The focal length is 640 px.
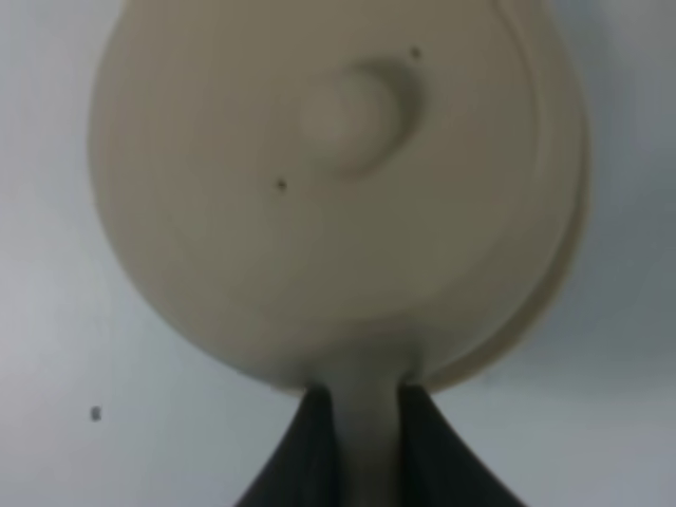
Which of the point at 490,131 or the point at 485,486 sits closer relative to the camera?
the point at 485,486

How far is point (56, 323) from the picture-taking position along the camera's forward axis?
0.570 ft

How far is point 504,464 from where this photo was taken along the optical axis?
6.97 inches

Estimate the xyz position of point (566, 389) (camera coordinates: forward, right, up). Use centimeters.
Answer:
(17.2, 6.0, -3.6)

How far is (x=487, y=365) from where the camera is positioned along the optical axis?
16.5cm

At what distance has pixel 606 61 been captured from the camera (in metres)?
0.155

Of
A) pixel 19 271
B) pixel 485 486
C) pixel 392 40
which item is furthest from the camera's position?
pixel 19 271

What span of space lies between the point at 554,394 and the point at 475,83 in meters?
0.085

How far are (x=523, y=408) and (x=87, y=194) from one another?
0.128 metres

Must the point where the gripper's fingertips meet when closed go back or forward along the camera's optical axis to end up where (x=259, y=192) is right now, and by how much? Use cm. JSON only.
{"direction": "forward", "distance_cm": 2.7}

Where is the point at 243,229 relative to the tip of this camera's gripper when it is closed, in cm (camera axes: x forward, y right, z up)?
(2.8, -2.5, 3.6)

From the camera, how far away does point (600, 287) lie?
166mm

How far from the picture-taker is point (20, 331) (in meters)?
0.174

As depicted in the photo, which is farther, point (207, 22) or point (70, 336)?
point (70, 336)

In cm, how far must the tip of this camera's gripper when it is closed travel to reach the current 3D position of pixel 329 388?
0.9

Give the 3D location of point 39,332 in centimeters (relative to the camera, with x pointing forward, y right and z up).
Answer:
(17.4, -8.1, -2.1)

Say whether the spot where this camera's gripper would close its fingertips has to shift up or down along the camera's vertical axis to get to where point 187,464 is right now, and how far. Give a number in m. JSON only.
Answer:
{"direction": "down", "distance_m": 0.029}

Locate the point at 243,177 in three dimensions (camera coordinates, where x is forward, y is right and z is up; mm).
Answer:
(147, -22, 17)

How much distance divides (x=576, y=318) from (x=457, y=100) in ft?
0.217

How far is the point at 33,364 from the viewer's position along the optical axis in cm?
17.6

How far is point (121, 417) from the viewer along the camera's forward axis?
0.178 meters

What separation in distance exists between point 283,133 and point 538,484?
117mm

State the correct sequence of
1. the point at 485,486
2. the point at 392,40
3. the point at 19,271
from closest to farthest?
1. the point at 485,486
2. the point at 392,40
3. the point at 19,271

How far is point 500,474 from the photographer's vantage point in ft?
0.580

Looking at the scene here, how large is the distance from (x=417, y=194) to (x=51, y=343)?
0.106 m

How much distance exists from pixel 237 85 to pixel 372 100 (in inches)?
1.20
